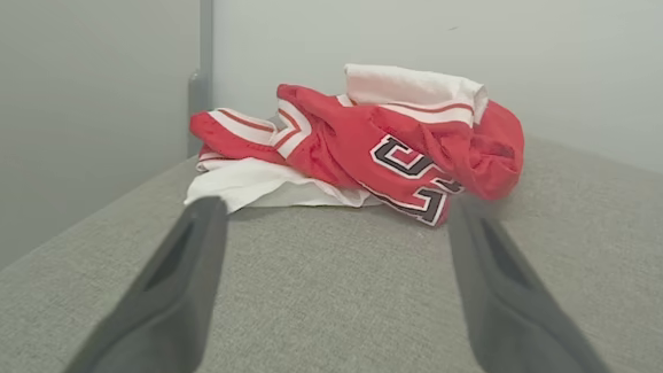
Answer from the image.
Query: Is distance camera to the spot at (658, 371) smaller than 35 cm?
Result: yes
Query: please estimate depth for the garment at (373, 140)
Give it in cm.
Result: The depth is 36.9 cm.
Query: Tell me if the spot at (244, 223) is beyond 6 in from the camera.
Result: yes
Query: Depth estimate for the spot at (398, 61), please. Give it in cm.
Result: Its depth is about 78.3 cm.
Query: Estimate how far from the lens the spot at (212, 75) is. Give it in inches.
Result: 38.7 in.
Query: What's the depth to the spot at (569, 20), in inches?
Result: It's 25.5 in away.
